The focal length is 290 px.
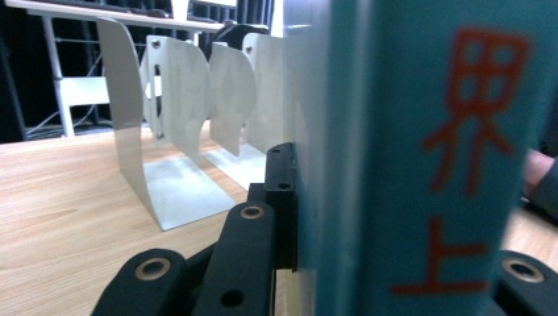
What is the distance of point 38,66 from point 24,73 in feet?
0.235

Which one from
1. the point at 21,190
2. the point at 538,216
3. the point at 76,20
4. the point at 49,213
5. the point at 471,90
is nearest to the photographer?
the point at 471,90

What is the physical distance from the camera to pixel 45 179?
309 millimetres

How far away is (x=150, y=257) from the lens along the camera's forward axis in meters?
0.066

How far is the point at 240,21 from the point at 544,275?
230.7cm

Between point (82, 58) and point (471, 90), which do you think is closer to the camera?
point (471, 90)

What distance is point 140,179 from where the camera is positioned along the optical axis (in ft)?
0.915

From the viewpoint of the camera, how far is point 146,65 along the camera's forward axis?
333 mm

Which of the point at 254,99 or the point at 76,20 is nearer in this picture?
the point at 254,99

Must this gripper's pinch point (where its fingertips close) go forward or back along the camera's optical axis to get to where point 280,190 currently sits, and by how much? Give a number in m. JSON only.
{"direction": "back", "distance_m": 0.022}

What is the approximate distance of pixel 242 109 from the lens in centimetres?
34.9

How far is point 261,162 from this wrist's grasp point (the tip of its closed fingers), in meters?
0.307

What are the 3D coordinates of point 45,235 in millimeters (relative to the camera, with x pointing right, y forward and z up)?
(-198, 240, -66)

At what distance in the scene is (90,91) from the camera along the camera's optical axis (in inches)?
62.21

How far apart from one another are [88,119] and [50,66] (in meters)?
0.477

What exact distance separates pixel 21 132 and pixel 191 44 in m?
1.494

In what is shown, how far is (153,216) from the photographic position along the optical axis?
0.277m

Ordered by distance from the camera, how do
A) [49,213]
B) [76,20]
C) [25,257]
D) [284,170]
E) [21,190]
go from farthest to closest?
[76,20], [21,190], [49,213], [25,257], [284,170]

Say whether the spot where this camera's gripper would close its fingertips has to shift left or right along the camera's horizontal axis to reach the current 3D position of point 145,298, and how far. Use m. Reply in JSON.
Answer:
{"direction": "left", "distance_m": 0.037}

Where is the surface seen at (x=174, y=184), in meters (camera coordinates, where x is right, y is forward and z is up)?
(-0.121, 0.332, -0.032)

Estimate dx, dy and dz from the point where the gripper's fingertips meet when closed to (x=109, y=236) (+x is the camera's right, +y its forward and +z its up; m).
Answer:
(-0.159, 0.137, -0.062)

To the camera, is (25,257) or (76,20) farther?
(76,20)

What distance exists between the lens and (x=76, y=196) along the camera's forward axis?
29.1cm

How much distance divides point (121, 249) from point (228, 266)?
8.68 inches

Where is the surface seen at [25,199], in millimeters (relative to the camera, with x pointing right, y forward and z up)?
(-248, 278, -41)

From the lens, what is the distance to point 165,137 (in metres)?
0.376

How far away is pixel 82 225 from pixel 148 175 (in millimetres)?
100
